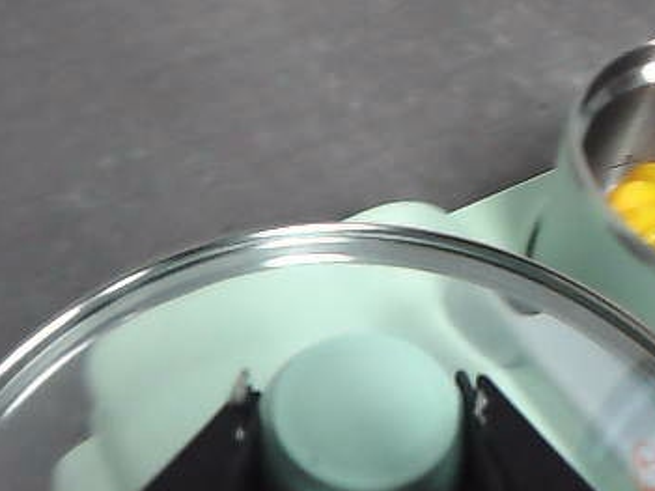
Say the depth of the spot at (273, 12).
[A] 29.2 cm
[B] 60.3 cm
=> B
Is the lid at (349, 450) farther from the camera than the spot at (353, 45), or is it the other way around?
[A] the lid at (349, 450)
[B] the spot at (353, 45)
=> B
How much distance separates the camera from the spot at (359, 139)?
[A] 130.3 cm
[B] 82.5 cm
[C] 33.0 cm
[D] 52.2 cm
=> D
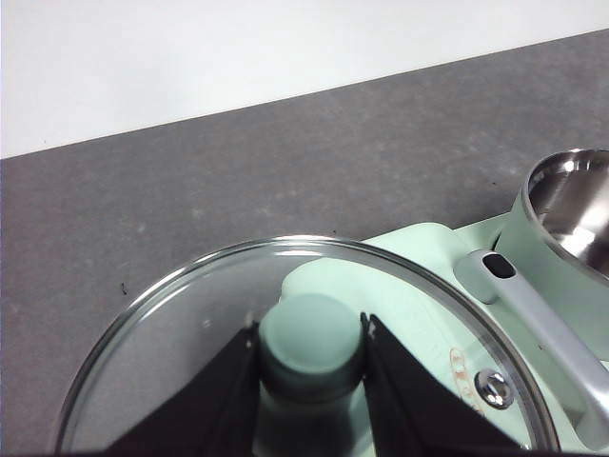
Say the depth of the steamer at (570, 213).
[A] 39.1 cm
[B] 71.6 cm
=> A
Is the lid at (172, 371) farther from the camera than the spot at (42, 367), or is it the other way around?
[A] the lid at (172, 371)
[B] the spot at (42, 367)
=> B
How much distance separates the camera from the spot at (454, 148)?
[A] 60.5 cm
[B] 97.9 cm
=> A
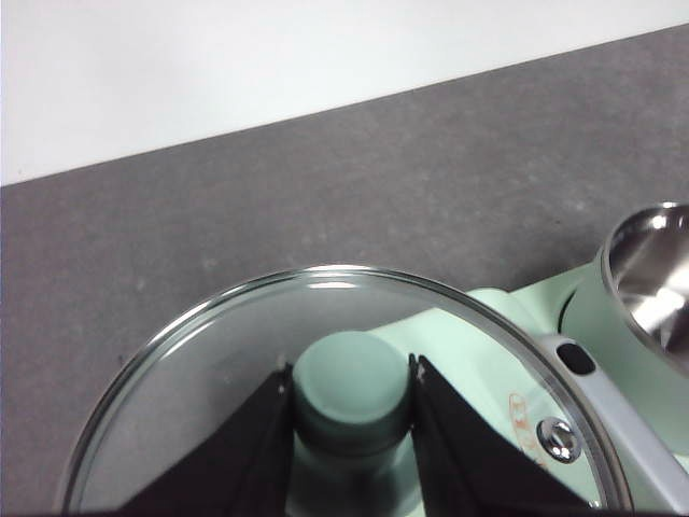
Say the depth of the spot at (546, 63).
[A] 149.3 cm
[B] 74.3 cm
=> B
Is the spot at (507, 103) farther from the camera than the spot at (264, 50), or is it the other way around?
[A] the spot at (507, 103)
[B] the spot at (264, 50)
=> A
How much distance separates the camera from the lid at (195, 367)?
[A] 9.0 cm
[B] 16.6 cm
=> B
